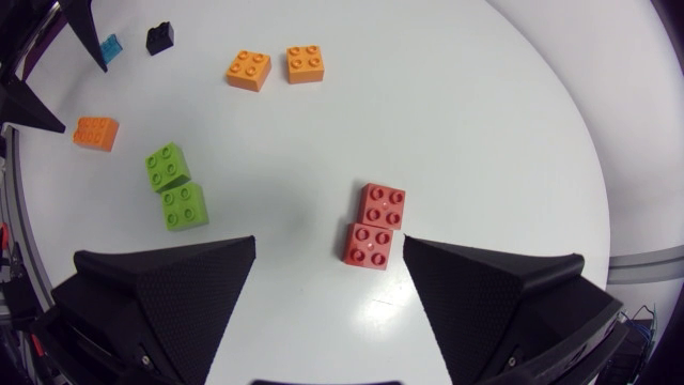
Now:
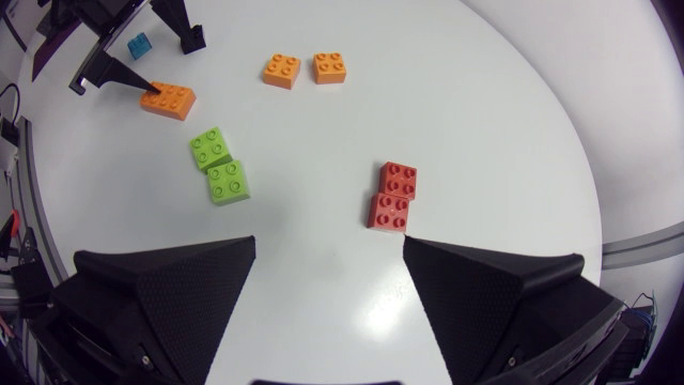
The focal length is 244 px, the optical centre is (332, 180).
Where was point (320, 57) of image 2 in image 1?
[293, 51]
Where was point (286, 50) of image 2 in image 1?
[256, 47]
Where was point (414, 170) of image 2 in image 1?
[401, 194]
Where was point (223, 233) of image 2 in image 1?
hidden
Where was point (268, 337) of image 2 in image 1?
[235, 368]
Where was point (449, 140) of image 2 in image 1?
[449, 150]
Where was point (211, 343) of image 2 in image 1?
on the gripper
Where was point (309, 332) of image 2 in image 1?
[276, 366]
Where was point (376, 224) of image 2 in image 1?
[350, 260]
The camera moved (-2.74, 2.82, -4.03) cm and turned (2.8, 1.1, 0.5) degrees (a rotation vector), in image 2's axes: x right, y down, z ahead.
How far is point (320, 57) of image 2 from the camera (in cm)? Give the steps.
Same point in image 1: (293, 51)
Lens distortion: too large to triangulate
Depth by eye ≈ 24.2 cm
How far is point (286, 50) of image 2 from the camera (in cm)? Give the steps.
Same point in image 1: (256, 47)
Lens distortion: too large to triangulate
Depth by eye ≈ 26.5 cm
